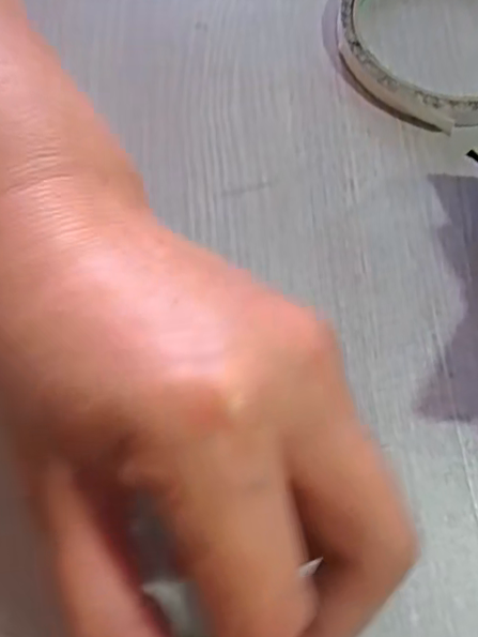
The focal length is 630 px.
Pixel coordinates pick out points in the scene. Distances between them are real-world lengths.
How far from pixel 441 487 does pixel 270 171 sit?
0.130 meters

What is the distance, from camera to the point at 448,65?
27.0 centimetres

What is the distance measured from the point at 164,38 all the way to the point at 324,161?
3.50 inches

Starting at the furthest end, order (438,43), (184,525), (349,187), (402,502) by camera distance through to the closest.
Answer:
(438,43) > (349,187) > (402,502) > (184,525)

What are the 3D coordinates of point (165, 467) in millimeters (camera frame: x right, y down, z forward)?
(-13, 27, 112)

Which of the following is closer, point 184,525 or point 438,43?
point 184,525

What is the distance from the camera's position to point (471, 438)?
205 millimetres

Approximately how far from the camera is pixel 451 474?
0.655ft

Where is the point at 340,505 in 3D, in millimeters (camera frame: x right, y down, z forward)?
(22, 40, 130)

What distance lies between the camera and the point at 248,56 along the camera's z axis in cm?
26.3

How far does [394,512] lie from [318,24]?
0.704ft

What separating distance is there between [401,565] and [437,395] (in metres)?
0.086

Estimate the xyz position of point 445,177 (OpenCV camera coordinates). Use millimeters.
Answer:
(79, -54, 244)

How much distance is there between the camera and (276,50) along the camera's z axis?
0.266 meters

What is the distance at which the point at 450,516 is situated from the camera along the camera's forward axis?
7.69 inches

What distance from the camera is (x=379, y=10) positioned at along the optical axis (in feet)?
0.916

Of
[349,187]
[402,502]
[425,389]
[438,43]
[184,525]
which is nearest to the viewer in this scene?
[184,525]

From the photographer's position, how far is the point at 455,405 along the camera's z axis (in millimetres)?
208

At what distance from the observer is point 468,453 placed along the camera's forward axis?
7.97 inches

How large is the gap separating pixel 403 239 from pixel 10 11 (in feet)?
0.475

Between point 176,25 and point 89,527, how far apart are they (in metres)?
0.216

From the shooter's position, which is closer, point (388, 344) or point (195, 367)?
point (195, 367)
